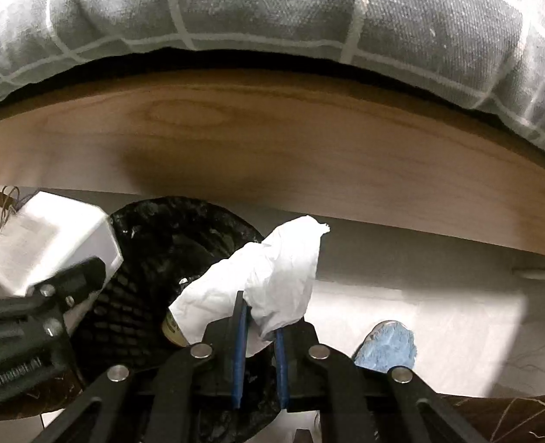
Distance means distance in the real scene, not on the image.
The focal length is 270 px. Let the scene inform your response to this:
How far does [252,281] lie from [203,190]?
149 millimetres

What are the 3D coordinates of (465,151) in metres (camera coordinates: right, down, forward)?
(0.105, -0.039, 0.114)

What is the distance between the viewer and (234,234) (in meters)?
0.256

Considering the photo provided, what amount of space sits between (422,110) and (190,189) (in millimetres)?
198

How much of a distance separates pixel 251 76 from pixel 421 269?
20.35 inches

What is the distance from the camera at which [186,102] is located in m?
0.118

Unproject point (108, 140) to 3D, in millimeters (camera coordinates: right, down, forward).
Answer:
(-115, -59, 157)

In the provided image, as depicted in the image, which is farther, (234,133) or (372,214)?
(372,214)

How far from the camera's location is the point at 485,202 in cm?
16.2

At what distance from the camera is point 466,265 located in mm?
481

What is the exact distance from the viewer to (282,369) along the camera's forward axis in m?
0.072

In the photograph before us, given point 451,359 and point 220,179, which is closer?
point 220,179

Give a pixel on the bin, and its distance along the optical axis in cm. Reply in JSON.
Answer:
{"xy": [169, 264], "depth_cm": 31.7}

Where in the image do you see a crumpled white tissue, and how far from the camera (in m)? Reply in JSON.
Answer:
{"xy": [269, 273], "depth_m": 0.101}

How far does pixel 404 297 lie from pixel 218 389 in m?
0.505

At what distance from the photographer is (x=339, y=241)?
498 mm

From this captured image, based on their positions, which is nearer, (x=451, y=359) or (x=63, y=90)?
(x=63, y=90)

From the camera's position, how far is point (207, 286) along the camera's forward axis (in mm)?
115

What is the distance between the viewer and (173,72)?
0.105 metres
